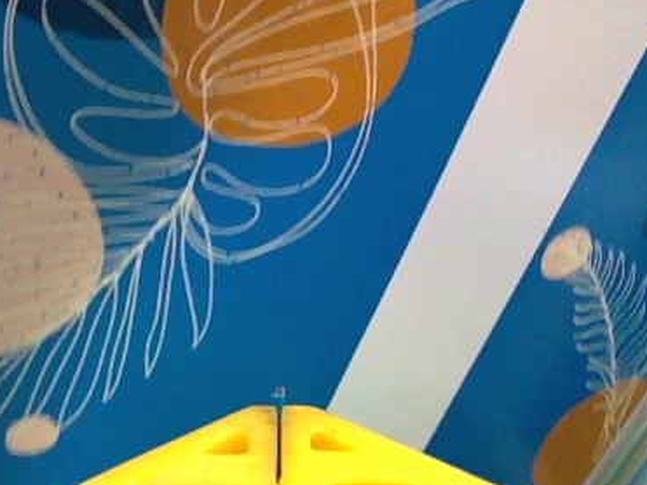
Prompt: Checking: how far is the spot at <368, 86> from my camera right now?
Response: 44.1 cm

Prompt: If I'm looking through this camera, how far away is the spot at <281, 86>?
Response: 41.6 cm

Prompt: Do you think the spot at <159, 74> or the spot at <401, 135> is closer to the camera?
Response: The spot at <159, 74>

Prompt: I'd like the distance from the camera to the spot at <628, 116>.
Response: 54.4 cm

